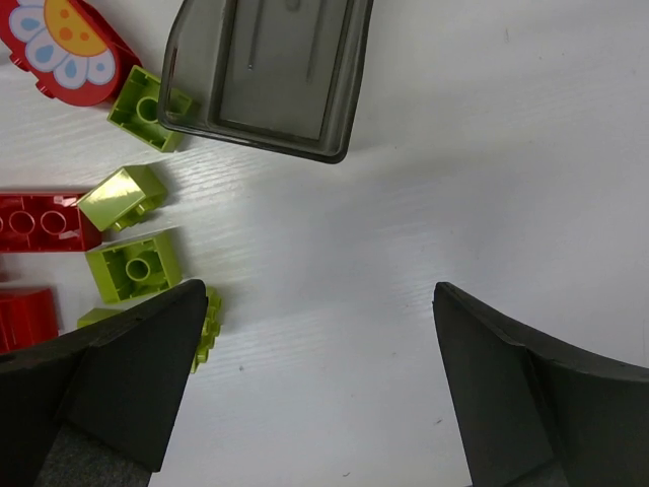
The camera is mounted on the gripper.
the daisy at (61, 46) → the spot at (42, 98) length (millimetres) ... 48
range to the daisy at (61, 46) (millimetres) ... 183
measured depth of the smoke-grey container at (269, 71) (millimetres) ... 221
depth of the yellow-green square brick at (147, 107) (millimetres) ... 204
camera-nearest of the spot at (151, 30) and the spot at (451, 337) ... spot at (451, 337)
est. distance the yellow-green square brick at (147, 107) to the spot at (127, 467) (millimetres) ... 171
